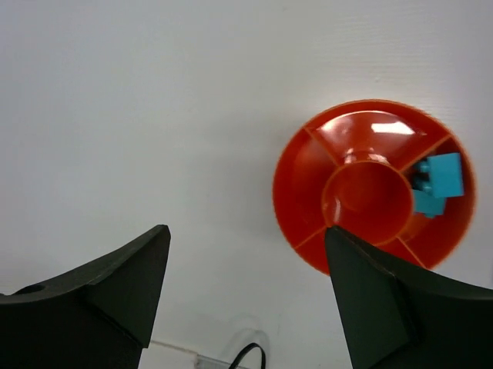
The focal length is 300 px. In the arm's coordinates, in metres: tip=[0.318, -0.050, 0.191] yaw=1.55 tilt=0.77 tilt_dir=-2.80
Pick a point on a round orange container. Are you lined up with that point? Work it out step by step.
Round orange container: at (365, 138)
Spot straight below the gripper: (297, 189)
Gap right in the picture ≈ 0.059 m
Gap up in the picture ≈ 0.046 m
Picture right, in the arm's axes = (cos(yaw), sin(yaw)) = (cos(1.55), sin(1.55)) = (0.021, 1.000)
Picture up, in the arm's axes = (-sin(yaw), cos(yaw)) = (-1.000, 0.021)
Move = gap right * picture right + gap up * picture up = 0.059 * (0.021, 1.000) + 0.046 * (-1.000, 0.021) = (-0.045, 0.060) m
Goal = tip + move = (0.318, -0.050) + (-0.045, 0.060) = (0.273, 0.010) m
Length of the move = sqrt((-0.045)^2 + 0.060^2) = 0.075 m
Lined up (within 0.02 m)? 0.075 >= 0.02, so no
